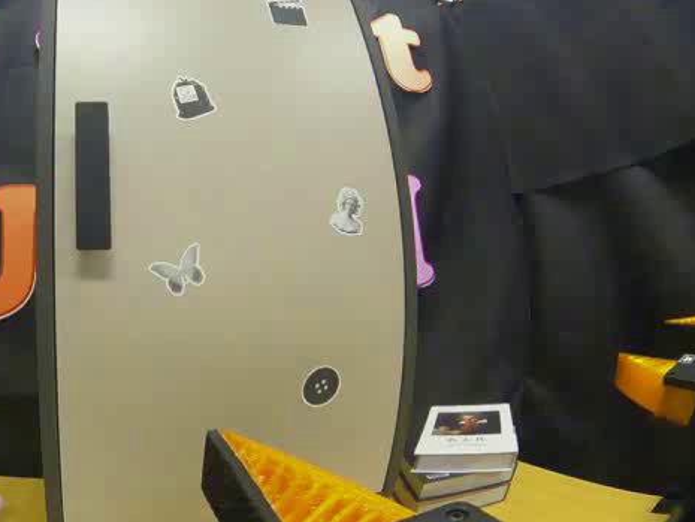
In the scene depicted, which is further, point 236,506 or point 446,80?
point 446,80

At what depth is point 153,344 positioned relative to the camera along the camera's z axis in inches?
14.77

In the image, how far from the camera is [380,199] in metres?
0.495

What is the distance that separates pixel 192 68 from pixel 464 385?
3.640 feet

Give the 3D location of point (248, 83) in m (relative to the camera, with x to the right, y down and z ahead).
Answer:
(-0.084, -0.195, 0.433)

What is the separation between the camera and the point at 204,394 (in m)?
0.398

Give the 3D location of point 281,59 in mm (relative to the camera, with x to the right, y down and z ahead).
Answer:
(-51, -231, 455)

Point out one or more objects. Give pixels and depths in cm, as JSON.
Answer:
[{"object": "cabinet door", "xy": [226, 226], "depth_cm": 41.1}]

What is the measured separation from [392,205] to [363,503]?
0.413 meters

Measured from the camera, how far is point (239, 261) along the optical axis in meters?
0.417

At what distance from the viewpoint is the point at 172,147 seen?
0.390 m

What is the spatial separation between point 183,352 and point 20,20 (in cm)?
90.4

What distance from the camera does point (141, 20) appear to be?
0.382m

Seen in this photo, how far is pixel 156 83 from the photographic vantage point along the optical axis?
38.6cm

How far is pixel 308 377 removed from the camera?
1.478 feet

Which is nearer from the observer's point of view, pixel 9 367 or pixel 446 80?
pixel 9 367

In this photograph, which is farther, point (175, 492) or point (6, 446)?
point (6, 446)

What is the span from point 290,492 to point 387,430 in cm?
41.5
